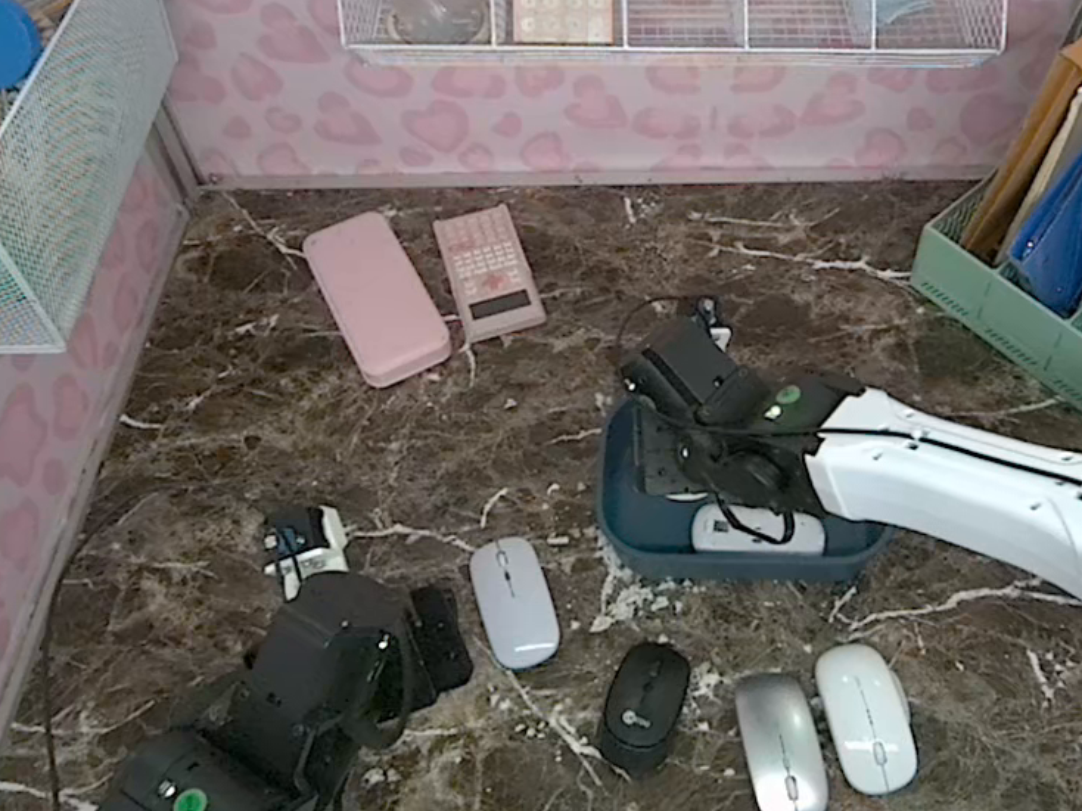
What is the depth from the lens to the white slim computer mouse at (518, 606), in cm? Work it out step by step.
Physical size ≈ 11.0 cm
Edges: (503, 539), (533, 673)
Size in the image = √((533 - 503)² + (673 - 539)²) = 137 px
Focal length ≈ 1100 px
Depth = focal length × physical size / size in the image = 1100 × 11.0 / 137 = 88.3 cm
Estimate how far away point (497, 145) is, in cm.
123.9
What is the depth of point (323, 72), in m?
1.16
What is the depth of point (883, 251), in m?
1.16
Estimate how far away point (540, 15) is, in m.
0.97
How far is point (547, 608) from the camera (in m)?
0.90
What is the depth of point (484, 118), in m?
1.21
